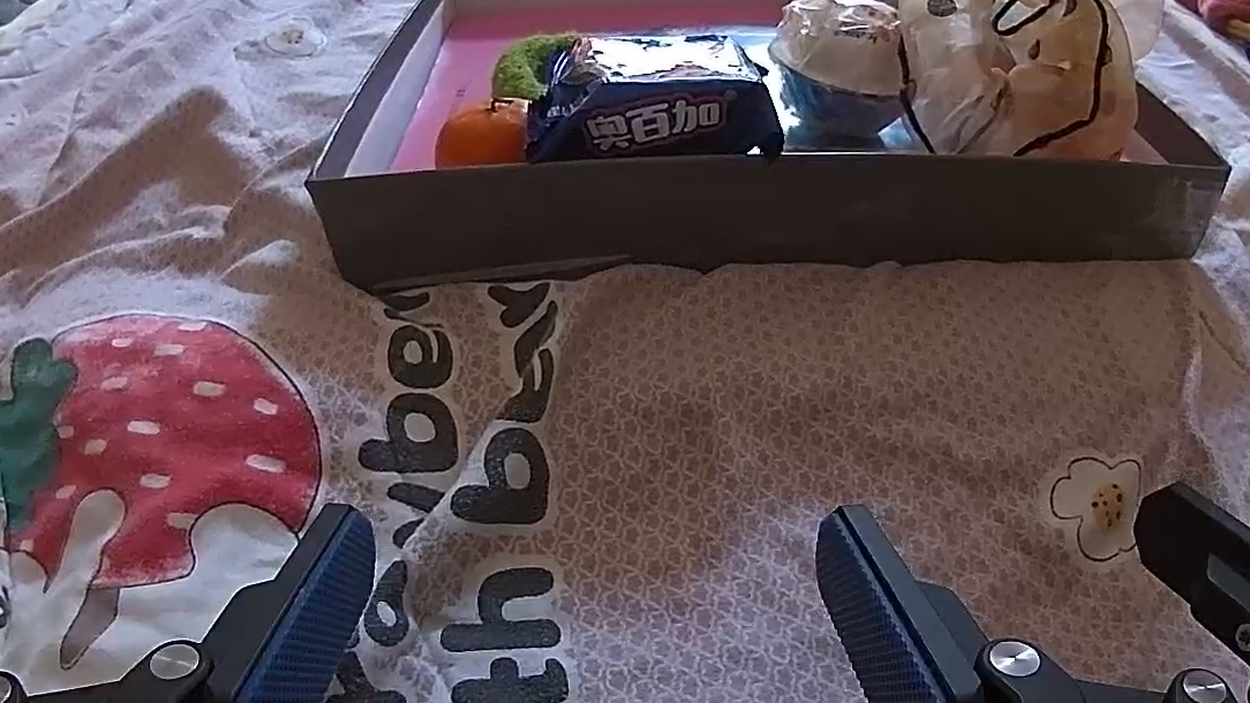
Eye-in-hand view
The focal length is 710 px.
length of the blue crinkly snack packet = 6.0 cm
